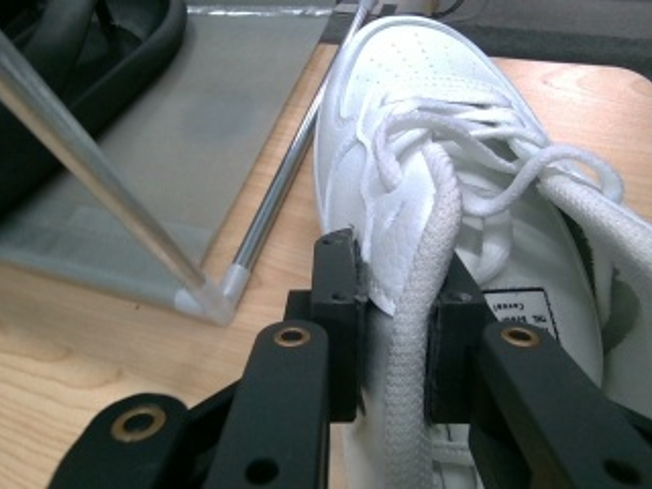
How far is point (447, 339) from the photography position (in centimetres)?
7.8

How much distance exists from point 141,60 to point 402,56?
0.693 ft

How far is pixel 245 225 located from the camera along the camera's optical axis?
0.789 feet

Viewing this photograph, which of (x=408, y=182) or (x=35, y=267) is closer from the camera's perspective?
(x=408, y=182)

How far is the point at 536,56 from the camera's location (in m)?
1.214

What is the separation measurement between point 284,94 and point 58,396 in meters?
0.210

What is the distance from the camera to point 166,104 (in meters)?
0.307

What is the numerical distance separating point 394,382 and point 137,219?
0.103m

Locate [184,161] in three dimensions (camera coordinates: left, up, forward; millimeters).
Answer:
(86, 50, 272)

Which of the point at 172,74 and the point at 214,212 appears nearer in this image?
the point at 214,212

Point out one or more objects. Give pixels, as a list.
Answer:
- white sneaker (422,153)

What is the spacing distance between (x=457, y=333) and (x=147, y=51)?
318mm

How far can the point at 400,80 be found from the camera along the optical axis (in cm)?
17.5

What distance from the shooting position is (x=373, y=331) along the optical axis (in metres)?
0.089

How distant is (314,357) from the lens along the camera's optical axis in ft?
0.224

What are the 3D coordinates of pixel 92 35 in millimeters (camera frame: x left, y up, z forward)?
(178, 160, 344)

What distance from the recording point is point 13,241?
0.858ft
